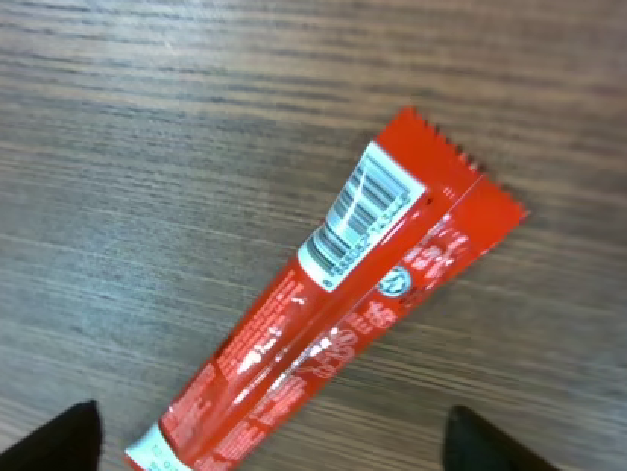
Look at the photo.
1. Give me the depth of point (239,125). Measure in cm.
11.9 centimeters
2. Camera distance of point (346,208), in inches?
4.6 inches
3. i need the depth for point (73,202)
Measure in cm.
13.7 centimeters
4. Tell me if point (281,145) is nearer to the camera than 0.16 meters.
Yes
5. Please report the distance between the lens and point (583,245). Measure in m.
0.114 meters
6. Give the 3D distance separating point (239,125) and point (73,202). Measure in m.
0.057 meters
